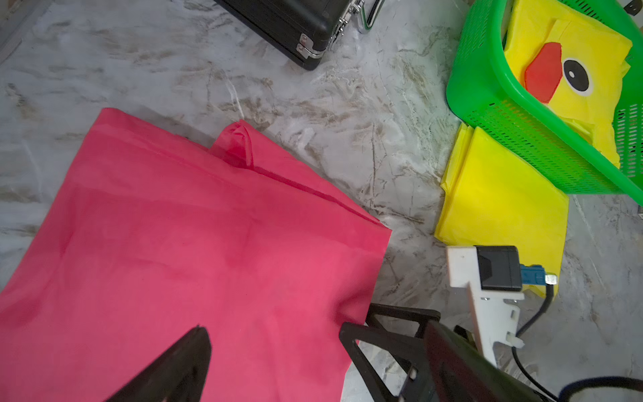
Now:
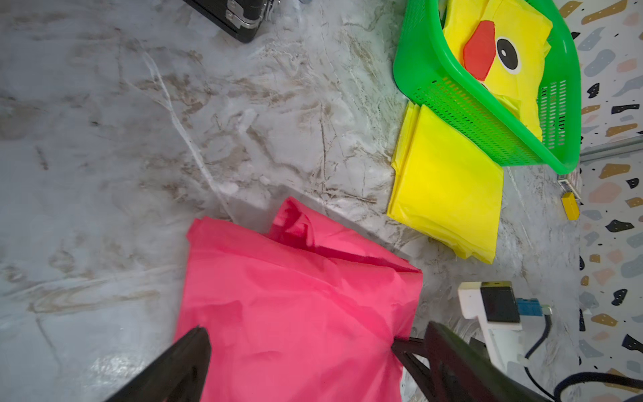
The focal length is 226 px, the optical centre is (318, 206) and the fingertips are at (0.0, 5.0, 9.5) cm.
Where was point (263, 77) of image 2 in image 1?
[322, 100]
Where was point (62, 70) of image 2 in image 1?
[167, 96]
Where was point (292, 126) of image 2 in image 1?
[345, 144]
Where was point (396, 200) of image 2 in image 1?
[444, 221]
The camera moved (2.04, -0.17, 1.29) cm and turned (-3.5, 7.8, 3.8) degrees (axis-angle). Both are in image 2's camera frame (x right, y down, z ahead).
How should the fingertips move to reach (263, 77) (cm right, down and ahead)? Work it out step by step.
Same point in image 1: (322, 100)
Lens distortion: small
Corrected for the turn = (322, 100) rotated by (3.5, -7.8, -3.8) degrees = (283, 83)
Parallax in x = 283 - 263 = 20 px
Pixels from centre = 283 - 318 = -35 px
Depth = (focal length * move right - pixels from centre * move ahead) / parallax = (226 * 2.04 - (-35) * 1.29) / 20 = (461.04 - (-45.15)) / 20 = 506.19 / 20 = 25.3 cm
Right of the camera: about -6.2 cm
Down from the camera: about -13.6 cm
From the fingertips = (right, down, depth) - fingertips = (-6.2, -13.6, 25.3) - (0.0, 5.0, 9.5) = (-6.2, -18.6, 15.8) cm
Would the fingertips close on that exact spot? no
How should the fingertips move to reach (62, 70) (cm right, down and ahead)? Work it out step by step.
Same point in image 1: (167, 96)
Lens distortion: small
Corrected for the turn = (167, 96) rotated by (3.5, -7.8, -3.8) degrees = (102, 77)
Parallax in x = 102 - 62 = 40 px
Pixels from centre = 102 - 318 = -216 px
Depth = (focal length * move right - pixels from centre * move ahead) / parallax = (226 * 2.04 - (-216) * 1.29) / 40 = (461.04 - (-278.64)) / 40 = 739.68 / 40 = 18.5 cm
Right of the camera: about -20.9 cm
Down from the camera: about -10.5 cm
From the fingertips = (right, down, depth) - fingertips = (-20.9, -10.5, 18.5) - (0.0, 5.0, 9.5) = (-20.9, -15.5, 9.0) cm
Would the fingertips close on that exact spot? no
